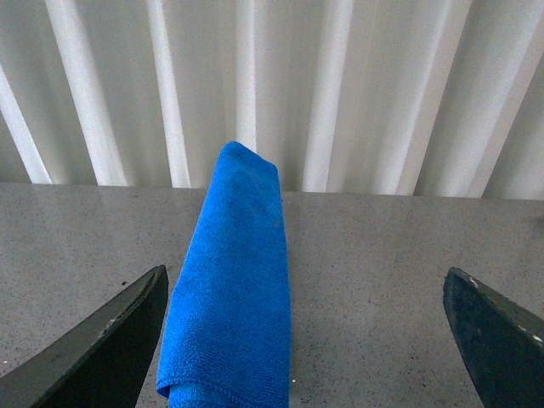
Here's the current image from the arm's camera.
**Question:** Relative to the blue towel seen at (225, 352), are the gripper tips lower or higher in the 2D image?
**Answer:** higher

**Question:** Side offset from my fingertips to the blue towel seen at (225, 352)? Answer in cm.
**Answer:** 4.1 left

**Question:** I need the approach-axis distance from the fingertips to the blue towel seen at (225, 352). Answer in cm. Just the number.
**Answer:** 7.8

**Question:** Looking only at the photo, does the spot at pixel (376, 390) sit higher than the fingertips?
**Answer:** no

